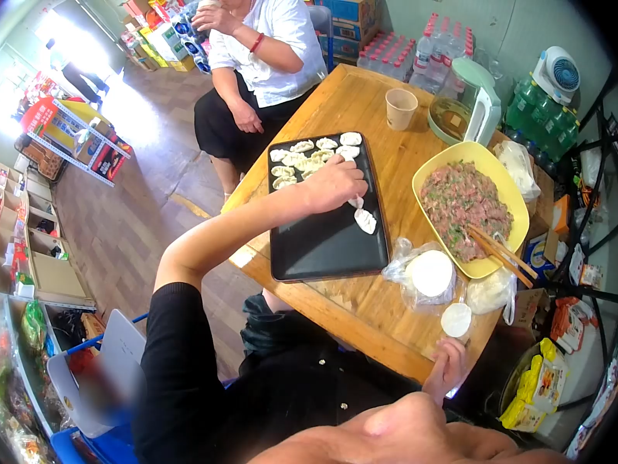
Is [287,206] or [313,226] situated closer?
[287,206]

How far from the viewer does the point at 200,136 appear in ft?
2.519

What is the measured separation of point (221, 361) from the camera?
1.012 meters

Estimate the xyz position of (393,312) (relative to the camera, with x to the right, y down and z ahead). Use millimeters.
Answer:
(162, 152, 413)

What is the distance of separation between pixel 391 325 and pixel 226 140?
0.772 m

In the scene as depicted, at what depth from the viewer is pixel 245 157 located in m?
0.874

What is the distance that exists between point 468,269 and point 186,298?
0.455 m

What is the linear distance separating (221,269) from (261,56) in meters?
0.981

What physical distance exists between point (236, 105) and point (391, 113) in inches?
20.14

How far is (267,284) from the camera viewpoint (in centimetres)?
46.6

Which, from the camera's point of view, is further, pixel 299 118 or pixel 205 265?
pixel 299 118

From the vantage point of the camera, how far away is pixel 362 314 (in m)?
0.420

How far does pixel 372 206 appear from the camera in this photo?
0.464m

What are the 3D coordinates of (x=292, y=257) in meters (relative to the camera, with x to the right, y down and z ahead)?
(-0.032, 0.051, 0.464)

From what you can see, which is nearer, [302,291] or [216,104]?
[302,291]

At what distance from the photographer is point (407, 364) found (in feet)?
1.244

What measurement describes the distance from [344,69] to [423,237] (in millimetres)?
544

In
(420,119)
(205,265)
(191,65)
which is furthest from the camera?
(191,65)

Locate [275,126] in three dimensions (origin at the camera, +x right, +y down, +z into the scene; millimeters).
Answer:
(-124, -406, 840)

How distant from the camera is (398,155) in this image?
496mm

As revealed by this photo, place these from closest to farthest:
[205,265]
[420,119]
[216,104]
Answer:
[205,265] → [420,119] → [216,104]

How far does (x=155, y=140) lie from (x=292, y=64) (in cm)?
158.5

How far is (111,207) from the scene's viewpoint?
4.742ft
